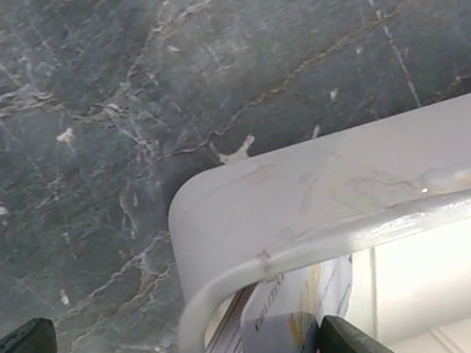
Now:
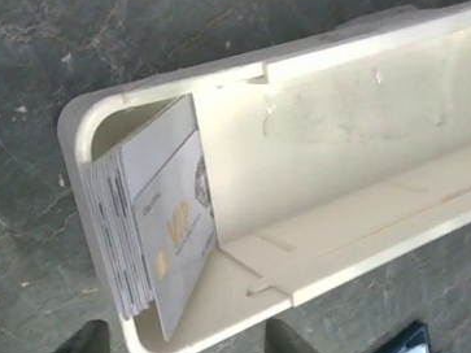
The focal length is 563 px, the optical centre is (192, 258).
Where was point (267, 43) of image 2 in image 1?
[403, 88]
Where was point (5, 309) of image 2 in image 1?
out of view
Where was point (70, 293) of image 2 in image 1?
out of view
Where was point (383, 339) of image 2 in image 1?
out of view
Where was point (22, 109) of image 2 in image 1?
[1, 211]
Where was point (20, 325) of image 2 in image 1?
out of view
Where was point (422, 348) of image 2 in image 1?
out of view
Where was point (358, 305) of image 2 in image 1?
out of view
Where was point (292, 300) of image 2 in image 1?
out of view
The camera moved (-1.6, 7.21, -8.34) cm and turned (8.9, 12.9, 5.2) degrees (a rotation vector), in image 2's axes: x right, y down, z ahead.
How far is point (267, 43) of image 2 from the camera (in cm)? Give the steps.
Same point in image 1: (403, 88)
Lens distortion: small
With the camera's turn undone = (403, 88) rotated by (-8.9, -12.9, -5.2) degrees = (252, 175)
Parallax in y = 175 - 43 = 132 px
Pixels from centre = 175 - 258 = -83 px
Depth = (focal length · move down - pixels from centre · move ahead) / parallax = (563 · 7.21 - (-83) · (-8.34)) / 132 = (4059.23 - 692.22) / 132 = 3367.01 / 132 = 25.5 cm
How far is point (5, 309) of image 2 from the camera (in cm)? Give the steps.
Same point in image 1: out of view, so can't triangulate
Depth ≈ 23.5 cm
